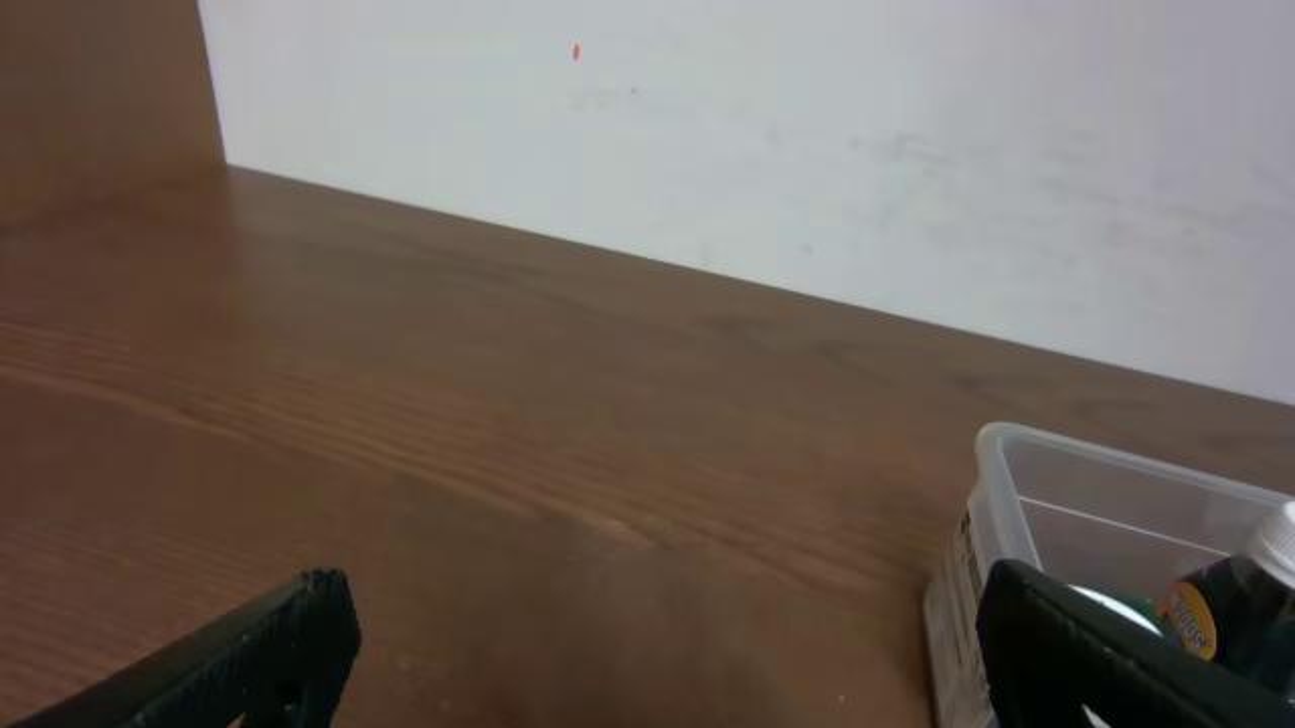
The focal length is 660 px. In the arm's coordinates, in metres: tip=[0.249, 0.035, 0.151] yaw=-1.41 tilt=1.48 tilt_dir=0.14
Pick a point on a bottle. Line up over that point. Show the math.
Bottle: at (1225, 609)
Where the gripper would land: below the picture
Error right in the picture ≈ 0.228 m
Error up in the picture ≈ 0.093 m
Picture right, in the arm's axes = (cos(yaw), sin(yaw)) = (cos(-1.41), sin(-1.41)) = (0.160, -0.987)
Picture up, in the arm's axes = (-sin(yaw), cos(yaw)) = (0.987, 0.160)
Move = error right × picture right + error up × picture up = 0.228 × (0.160, -0.987) + 0.093 × (0.987, 0.160) = (0.128, -0.210) m
Goal = tip + move = (0.249, 0.035) + (0.128, -0.210) = (0.377, -0.175) m
Length of the move = √(0.128² + (-0.210)²) = 0.246 m
Lined up before moving (within 0.02 m)? 0.246 ≥ 0.02, so no
